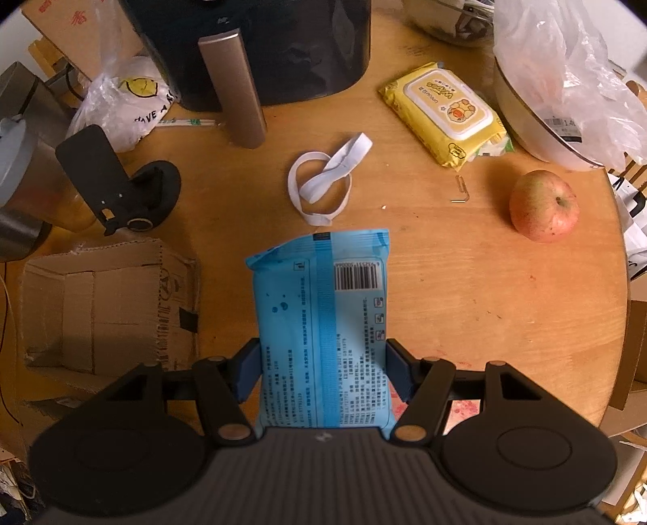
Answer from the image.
farther from lens, the spot at pixel x=117, y=253 or the spot at pixel x=390, y=354: The spot at pixel x=117, y=253
real distance the spot at pixel x=291, y=41 to the spot at pixel x=217, y=257: 229 mm
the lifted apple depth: Lifted apple not found
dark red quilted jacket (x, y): Not in view
